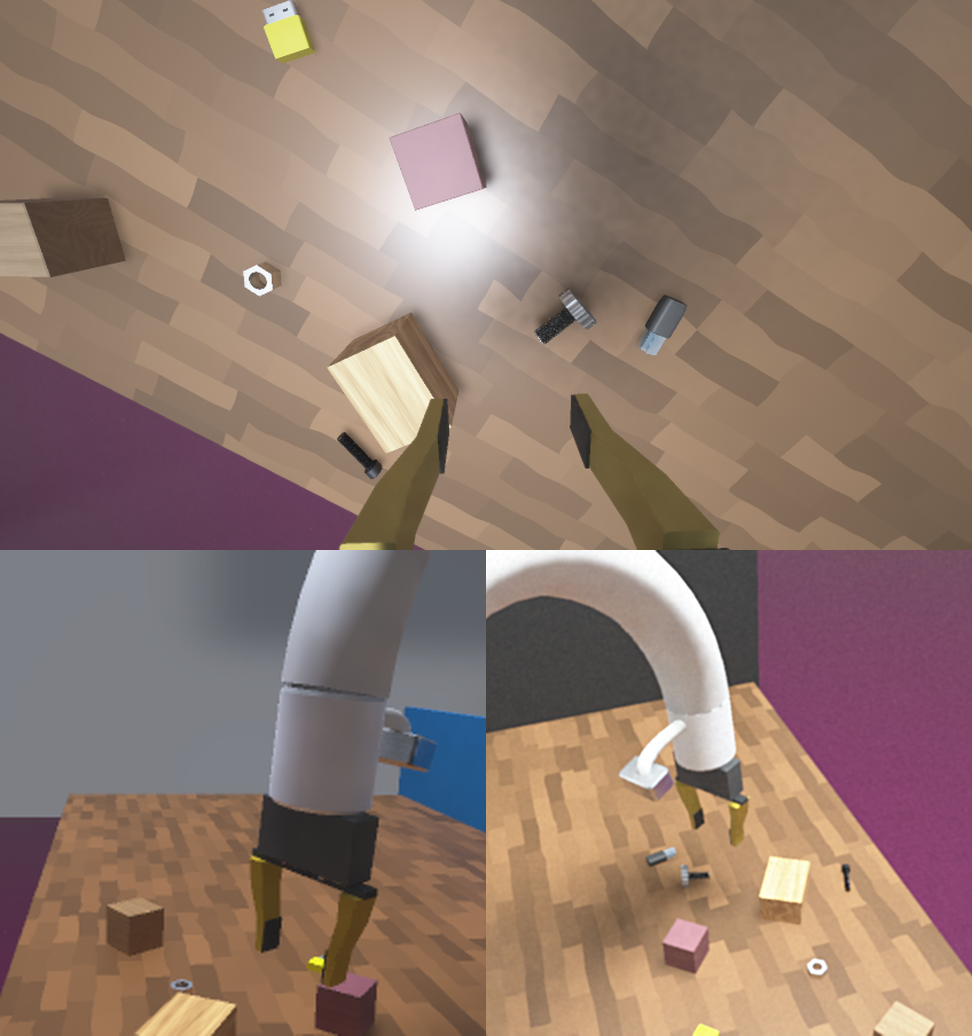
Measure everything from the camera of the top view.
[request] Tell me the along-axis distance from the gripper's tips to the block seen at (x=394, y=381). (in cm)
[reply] roughly 6.4 cm
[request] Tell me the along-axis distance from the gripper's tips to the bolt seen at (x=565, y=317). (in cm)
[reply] roughly 7.7 cm
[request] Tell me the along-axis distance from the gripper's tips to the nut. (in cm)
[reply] roughly 10.4 cm
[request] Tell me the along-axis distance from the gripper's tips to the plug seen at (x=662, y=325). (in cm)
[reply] roughly 7.9 cm
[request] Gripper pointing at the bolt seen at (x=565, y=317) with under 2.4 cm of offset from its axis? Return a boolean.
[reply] false
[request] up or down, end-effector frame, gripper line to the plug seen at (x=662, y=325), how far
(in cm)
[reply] 0.9 cm up
